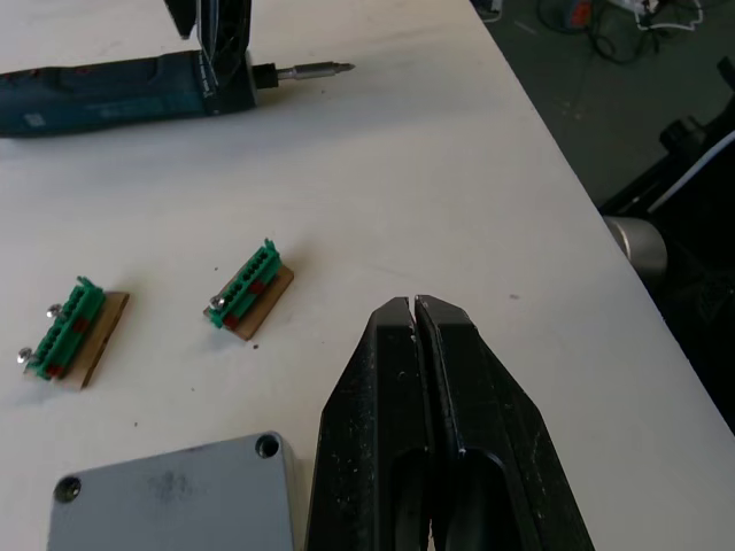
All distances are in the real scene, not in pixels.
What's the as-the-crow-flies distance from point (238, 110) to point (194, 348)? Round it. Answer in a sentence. The distance separating point (238, 110) and point (194, 348) is roughly 16 centimetres.
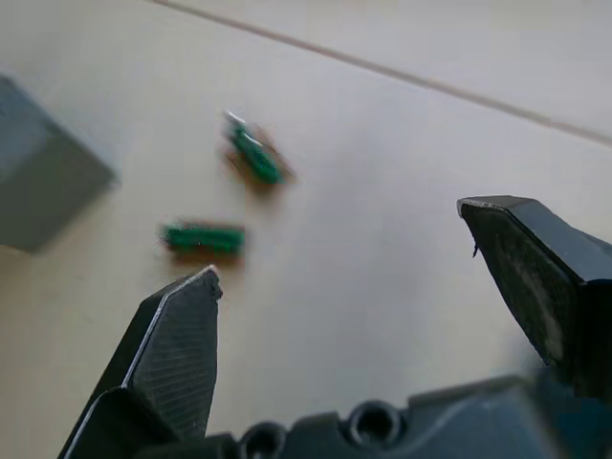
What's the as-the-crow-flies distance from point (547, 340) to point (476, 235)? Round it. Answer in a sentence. The distance separating point (547, 340) and point (476, 235) is roughly 3 centimetres.
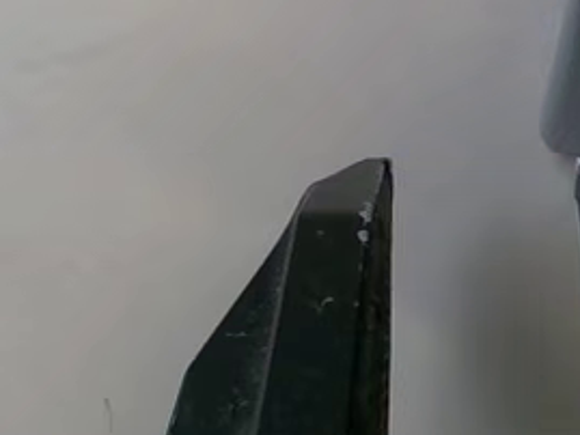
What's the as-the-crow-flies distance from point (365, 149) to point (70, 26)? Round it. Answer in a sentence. The distance separating point (365, 149) and point (70, 26) is roughly 5 centimetres.
